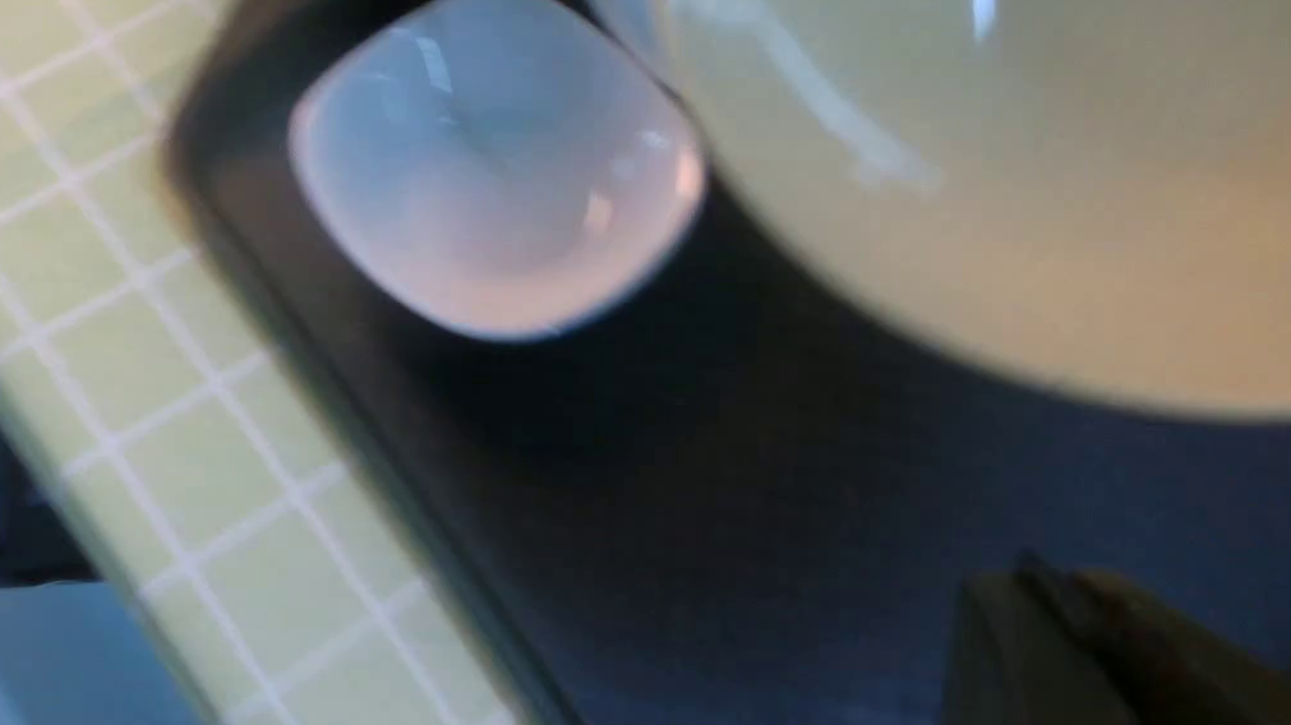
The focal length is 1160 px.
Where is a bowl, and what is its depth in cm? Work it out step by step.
Location: (494, 152)
Opposite edges: (386, 28), (612, 305)
Span in the image = sqrt((612 - 386)^2 + (305 - 28)^2) = 357 px
True span ≈ 13.5 cm
Distance = focal length * true span / span in the image = 1160 * 13.5 / 357 = 43.9 cm
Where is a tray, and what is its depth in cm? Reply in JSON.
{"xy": [704, 488], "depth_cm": 39.7}
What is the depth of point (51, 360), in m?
0.40
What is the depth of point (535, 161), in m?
0.43
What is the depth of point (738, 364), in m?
0.42
